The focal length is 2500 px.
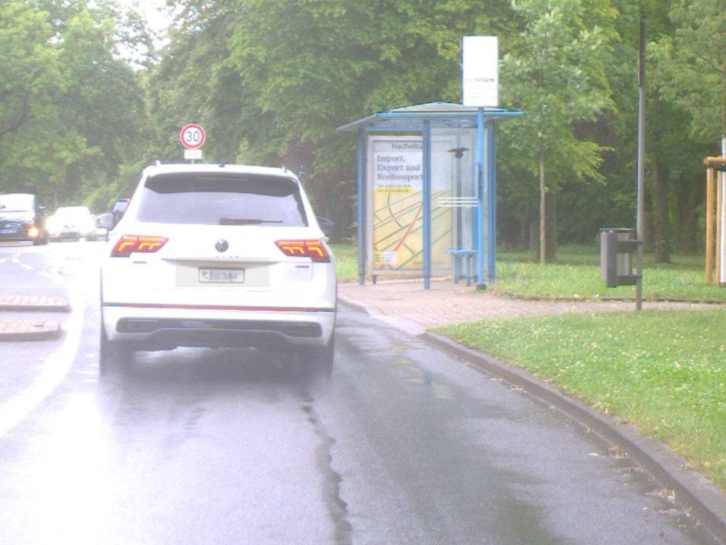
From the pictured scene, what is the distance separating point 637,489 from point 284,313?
549 centimetres

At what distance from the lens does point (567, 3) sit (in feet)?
137

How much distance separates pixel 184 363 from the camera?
59.4ft

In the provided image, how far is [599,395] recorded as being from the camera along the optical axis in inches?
668

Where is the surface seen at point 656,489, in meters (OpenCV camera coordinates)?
(1.49, 1.10, 12.84)

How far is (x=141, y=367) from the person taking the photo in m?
18.4

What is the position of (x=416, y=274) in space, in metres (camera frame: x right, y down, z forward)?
(0.78, 0.02, 36.31)

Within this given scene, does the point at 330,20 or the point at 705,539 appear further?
the point at 330,20

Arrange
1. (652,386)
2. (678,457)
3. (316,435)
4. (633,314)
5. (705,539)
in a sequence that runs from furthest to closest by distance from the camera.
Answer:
(633,314)
(652,386)
(316,435)
(678,457)
(705,539)

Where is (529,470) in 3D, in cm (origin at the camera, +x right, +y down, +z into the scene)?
(89, 106, 1353)

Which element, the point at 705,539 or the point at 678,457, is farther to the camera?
the point at 678,457

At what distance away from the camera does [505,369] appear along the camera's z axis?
20.7 metres

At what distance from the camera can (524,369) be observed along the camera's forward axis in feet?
64.9

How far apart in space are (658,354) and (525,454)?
19.0 feet

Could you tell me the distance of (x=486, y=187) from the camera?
36.4m

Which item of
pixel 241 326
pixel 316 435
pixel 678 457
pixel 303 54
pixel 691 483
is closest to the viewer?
pixel 691 483

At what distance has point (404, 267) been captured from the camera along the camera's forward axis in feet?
119

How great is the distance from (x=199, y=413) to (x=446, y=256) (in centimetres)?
1601

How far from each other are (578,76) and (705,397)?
25.6 m

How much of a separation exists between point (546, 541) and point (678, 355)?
961 centimetres

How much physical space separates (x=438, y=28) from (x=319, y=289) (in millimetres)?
30268

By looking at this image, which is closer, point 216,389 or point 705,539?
point 705,539

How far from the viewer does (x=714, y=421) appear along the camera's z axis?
48.5ft
